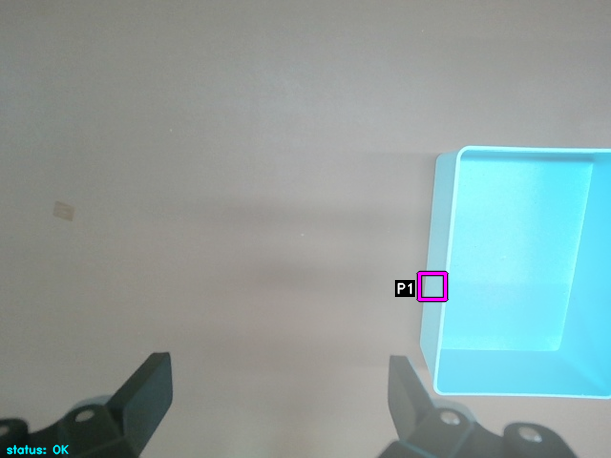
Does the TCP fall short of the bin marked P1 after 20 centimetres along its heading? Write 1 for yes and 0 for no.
1
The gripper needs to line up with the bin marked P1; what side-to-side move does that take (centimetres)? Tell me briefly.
Maybe 18.6 centimetres to the right.
